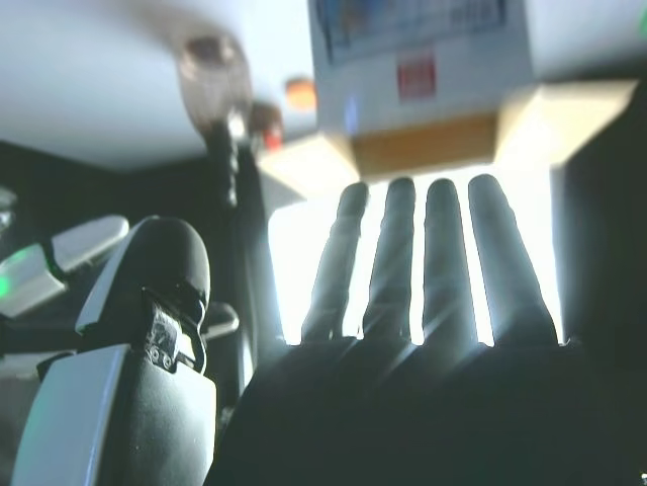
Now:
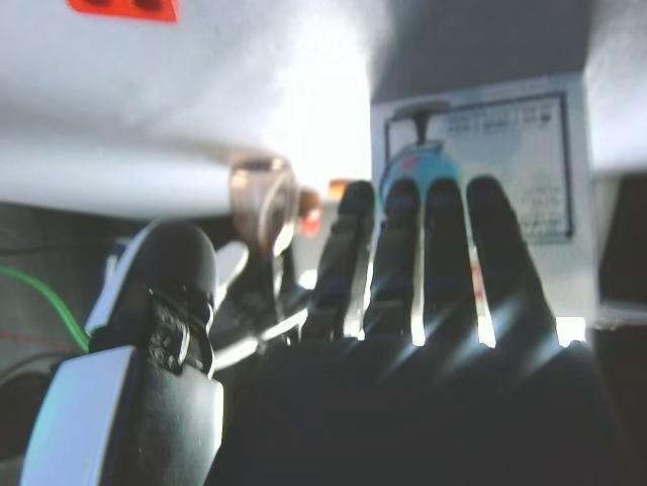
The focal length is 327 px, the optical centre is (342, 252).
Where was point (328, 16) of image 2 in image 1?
out of view
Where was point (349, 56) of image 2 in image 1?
out of view
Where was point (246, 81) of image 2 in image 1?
out of view
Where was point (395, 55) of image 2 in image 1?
out of view
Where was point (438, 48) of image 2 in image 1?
out of view
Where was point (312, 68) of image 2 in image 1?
out of view
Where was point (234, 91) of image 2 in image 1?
out of view
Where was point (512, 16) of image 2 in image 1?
out of view
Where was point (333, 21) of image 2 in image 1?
out of view
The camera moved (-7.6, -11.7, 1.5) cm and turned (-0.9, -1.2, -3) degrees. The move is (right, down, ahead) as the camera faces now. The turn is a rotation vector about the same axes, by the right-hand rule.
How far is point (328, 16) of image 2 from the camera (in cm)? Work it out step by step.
In image 1: out of view, so can't triangulate
Estimated depth ≈ 17.4 cm
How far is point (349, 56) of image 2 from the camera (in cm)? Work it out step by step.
In image 1: out of view, so can't triangulate
Estimated depth ≈ 20.9 cm
